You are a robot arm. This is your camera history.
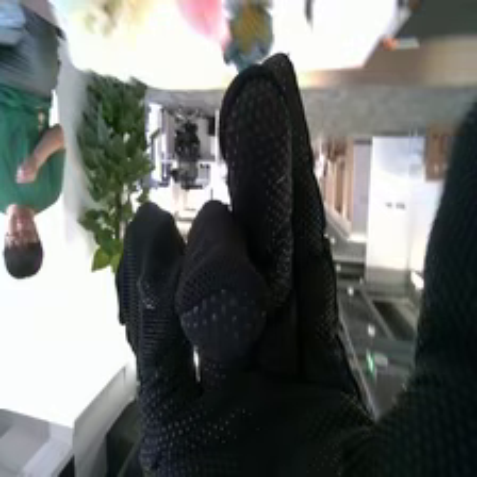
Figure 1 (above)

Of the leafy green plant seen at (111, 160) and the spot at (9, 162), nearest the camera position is the spot at (9, 162).
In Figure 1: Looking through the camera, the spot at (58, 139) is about 1.73 meters away.
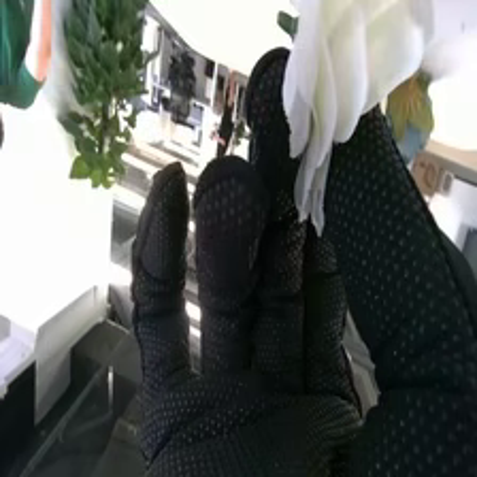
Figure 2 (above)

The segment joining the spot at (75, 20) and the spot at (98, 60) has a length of 0.29 meters.
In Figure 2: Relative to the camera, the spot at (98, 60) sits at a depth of 2.43 meters.
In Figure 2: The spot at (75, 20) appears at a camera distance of 2.37 meters.
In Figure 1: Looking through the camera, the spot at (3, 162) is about 1.49 meters away.
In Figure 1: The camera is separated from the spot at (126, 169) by 2.81 meters.
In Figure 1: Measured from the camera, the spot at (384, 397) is 3.25 meters away.
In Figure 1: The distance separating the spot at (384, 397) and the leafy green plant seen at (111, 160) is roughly 3.85 meters.
